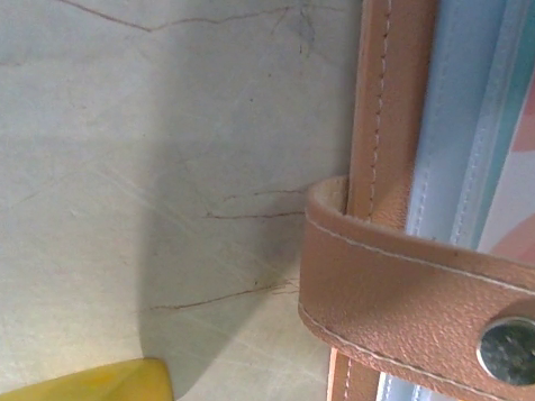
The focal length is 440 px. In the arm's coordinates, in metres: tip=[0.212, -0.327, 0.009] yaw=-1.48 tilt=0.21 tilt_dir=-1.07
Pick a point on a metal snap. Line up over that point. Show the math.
Metal snap: at (518, 351)
Where the gripper would land: (307, 368)
Offset right in the image: about 0.016 m
Offset up in the image: about 0.033 m
Image right, in the arm's axes = (cos(yaw), sin(yaw)) = (cos(-1.48), sin(-1.48)) = (0.091, -0.996)
Image up, in the arm's axes = (-sin(yaw), cos(yaw)) = (0.996, 0.091)
Move = offset right * image right + offset up * image up = 0.016 * (0.091, -0.996) + 0.033 * (0.996, 0.091) = (0.034, -0.013) m
Goal = tip + move = (0.212, -0.327) + (0.034, -0.013) = (0.246, -0.340) m
Length of the move = sqrt(0.034^2 + (-0.013)^2) = 0.036 m
Already lined up (within 0.02 m)? 0.036 >= 0.02, so no
